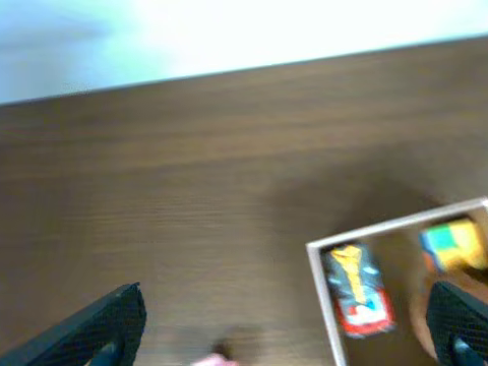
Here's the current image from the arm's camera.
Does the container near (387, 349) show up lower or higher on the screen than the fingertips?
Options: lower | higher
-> lower
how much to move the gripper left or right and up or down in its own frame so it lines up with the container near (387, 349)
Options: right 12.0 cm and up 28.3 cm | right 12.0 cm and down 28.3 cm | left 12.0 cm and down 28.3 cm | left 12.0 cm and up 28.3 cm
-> right 12.0 cm and down 28.3 cm
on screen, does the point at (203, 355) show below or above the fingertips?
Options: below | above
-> below
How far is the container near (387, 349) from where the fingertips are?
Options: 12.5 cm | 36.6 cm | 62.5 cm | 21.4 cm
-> 36.6 cm
